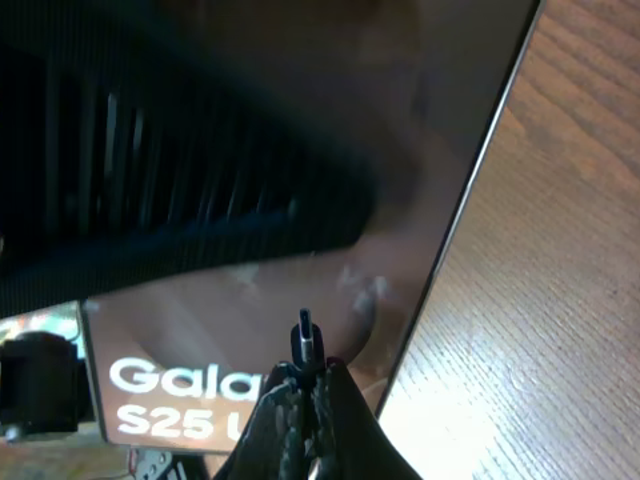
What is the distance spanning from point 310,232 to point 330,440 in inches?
1.35

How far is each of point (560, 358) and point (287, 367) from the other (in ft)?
0.640

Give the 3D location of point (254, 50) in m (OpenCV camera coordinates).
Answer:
(-0.011, -0.031, 0.069)

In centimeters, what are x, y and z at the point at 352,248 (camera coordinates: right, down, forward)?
(0.7, 0.2, 9.1)

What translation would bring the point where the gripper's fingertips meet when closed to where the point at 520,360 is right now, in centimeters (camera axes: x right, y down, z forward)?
(11.4, 3.1, 14.7)

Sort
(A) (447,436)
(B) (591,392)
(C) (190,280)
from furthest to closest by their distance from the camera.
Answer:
(A) (447,436)
(B) (591,392)
(C) (190,280)

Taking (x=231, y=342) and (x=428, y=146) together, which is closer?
(x=428, y=146)

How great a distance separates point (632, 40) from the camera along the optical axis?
0.768 feet

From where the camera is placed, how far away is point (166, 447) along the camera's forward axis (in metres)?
0.122

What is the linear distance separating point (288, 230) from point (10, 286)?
4.5 centimetres

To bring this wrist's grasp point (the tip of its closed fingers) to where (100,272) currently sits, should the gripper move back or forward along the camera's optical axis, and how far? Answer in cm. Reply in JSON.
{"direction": "back", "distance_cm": 2.8}

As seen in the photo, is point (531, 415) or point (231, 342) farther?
point (531, 415)

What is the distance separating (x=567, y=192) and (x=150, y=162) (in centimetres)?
24.0

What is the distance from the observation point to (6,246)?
0.199 ft

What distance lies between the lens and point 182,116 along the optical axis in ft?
0.205

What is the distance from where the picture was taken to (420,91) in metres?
0.076

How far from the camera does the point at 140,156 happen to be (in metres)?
0.063

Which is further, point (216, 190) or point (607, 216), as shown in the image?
point (607, 216)

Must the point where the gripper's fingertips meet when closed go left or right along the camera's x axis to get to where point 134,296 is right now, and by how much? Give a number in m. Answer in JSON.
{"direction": "left", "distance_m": 0.036}

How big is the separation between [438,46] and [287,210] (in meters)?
0.037

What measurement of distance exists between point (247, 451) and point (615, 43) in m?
0.281

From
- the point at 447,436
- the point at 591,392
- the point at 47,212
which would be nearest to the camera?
the point at 47,212

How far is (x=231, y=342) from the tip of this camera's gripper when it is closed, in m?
0.021

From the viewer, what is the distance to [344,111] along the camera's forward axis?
0.249ft

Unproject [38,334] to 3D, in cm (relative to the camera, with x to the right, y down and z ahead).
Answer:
(-25.2, 8.4, 37.1)

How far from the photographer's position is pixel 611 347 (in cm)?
21.6

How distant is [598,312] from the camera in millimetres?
222
